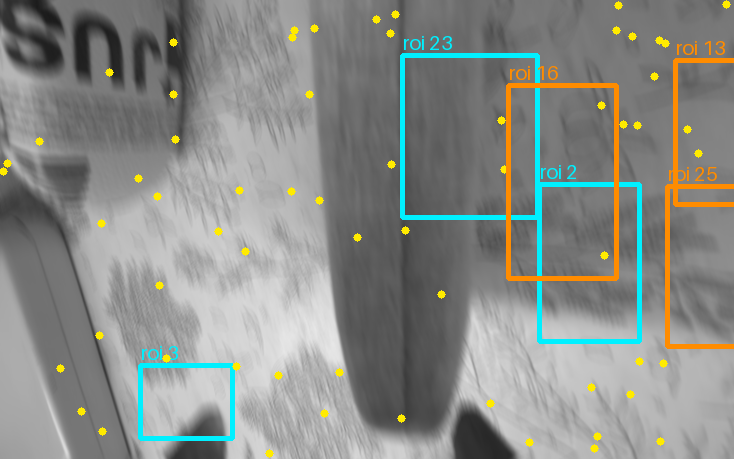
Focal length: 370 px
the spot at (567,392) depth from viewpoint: 14 cm.
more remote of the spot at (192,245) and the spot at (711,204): The spot at (192,245).
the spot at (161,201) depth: 14 cm.
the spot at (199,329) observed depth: 16 cm.
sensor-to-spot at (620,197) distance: 12 cm.
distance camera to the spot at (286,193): 13 cm.
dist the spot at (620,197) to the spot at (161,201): 16 cm.
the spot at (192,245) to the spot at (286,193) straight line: 5 cm.
